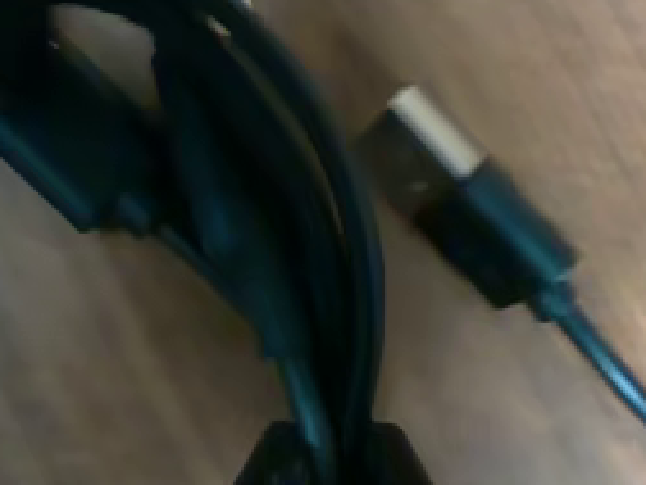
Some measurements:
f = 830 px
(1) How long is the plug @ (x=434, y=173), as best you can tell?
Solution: The maximum extent of the plug @ (x=434, y=173) is roughly 1.2 inches.
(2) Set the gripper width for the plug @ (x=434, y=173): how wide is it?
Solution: Edge to edge, the plug @ (x=434, y=173) spans 0.5 inches.
